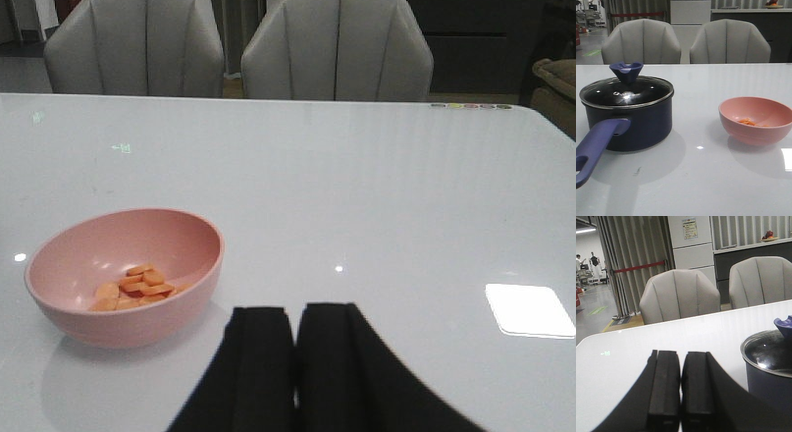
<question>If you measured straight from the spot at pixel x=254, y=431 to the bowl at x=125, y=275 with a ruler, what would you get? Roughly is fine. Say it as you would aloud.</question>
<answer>Three hundred forty-one millimetres.</answer>
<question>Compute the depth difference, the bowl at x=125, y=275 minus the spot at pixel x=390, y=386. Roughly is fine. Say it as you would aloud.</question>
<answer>Three hundred eleven millimetres.</answer>
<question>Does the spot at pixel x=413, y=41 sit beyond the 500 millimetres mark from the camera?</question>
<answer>Yes.</answer>
